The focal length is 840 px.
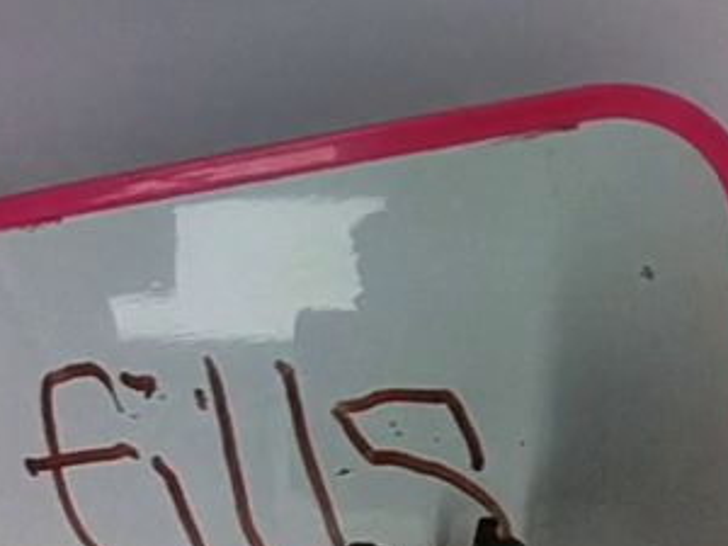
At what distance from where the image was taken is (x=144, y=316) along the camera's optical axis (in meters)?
0.144

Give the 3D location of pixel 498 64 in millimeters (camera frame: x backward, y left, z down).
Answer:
(-421, -70, -108)

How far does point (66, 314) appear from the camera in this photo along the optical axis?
0.145 meters

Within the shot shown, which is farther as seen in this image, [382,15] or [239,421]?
[382,15]

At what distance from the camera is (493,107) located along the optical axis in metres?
0.132

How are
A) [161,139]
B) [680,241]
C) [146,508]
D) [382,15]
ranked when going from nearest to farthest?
1. [680,241]
2. [146,508]
3. [382,15]
4. [161,139]

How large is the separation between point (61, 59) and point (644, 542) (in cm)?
48.9

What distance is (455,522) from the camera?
0.143 metres

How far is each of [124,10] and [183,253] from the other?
0.381 m

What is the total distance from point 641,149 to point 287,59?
36.0 cm

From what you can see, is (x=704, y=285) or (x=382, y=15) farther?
(x=382, y=15)

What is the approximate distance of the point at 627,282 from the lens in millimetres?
132

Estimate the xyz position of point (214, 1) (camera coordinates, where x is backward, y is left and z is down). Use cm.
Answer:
(-44.7, 8.6, -15.0)

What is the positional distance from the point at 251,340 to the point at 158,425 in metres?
0.025

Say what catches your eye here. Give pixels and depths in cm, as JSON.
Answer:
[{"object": "handwriting", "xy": [185, 513], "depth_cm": 14.9}]

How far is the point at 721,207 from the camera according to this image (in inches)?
5.05

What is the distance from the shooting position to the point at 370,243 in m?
0.137

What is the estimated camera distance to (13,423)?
5.94 inches
